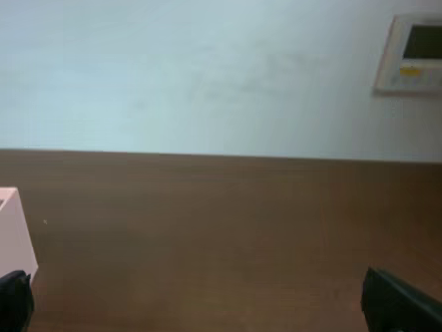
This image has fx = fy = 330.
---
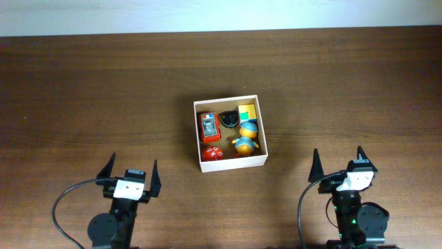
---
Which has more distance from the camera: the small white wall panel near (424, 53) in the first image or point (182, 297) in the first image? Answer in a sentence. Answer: Comparing how far point (182, 297) in the first image and the small white wall panel near (424, 53) in the first image are from the camera, the farther is the small white wall panel near (424, 53) in the first image.
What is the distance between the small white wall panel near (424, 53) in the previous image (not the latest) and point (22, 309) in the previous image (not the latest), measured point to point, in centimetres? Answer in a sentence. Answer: The segment joining the small white wall panel near (424, 53) in the previous image (not the latest) and point (22, 309) in the previous image (not the latest) has a length of 66.8 cm.
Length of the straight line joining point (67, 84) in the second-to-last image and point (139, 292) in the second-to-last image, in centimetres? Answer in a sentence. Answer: Taking depth into account, point (67, 84) in the second-to-last image and point (139, 292) in the second-to-last image are 40.6 cm apart.
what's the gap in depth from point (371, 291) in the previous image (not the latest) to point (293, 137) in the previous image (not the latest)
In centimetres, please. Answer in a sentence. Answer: Along the optical axis, point (293, 137) in the previous image (not the latest) is offset behind point (371, 291) in the previous image (not the latest) by 53.7 cm.
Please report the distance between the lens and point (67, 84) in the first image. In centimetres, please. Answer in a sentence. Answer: Point (67, 84) in the first image sits 55.6 cm from the camera.
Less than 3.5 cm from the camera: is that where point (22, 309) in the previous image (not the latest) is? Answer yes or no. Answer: No
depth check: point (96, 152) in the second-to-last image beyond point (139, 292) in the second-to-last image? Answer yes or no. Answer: Yes
